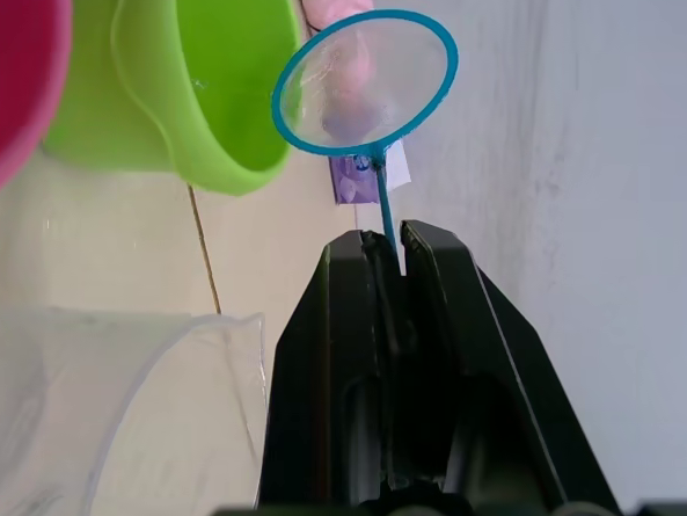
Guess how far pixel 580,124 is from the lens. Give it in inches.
Pixel 580,124 sits about 25.3 inches away.
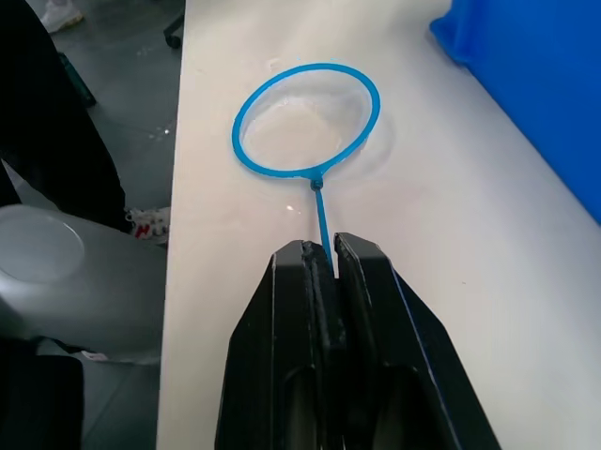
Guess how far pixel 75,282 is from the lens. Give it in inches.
Pixel 75,282 sits about 11.3 inches away.
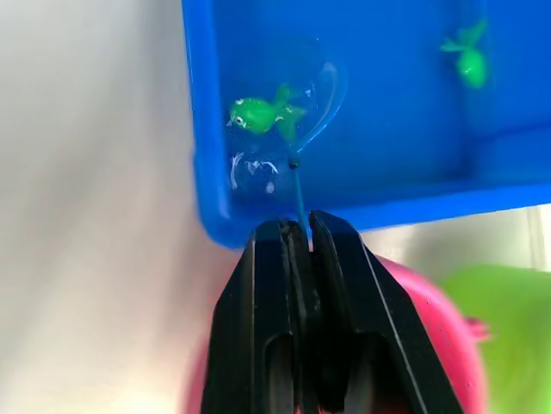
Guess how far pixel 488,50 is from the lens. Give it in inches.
Pixel 488,50 sits about 8.5 inches away.
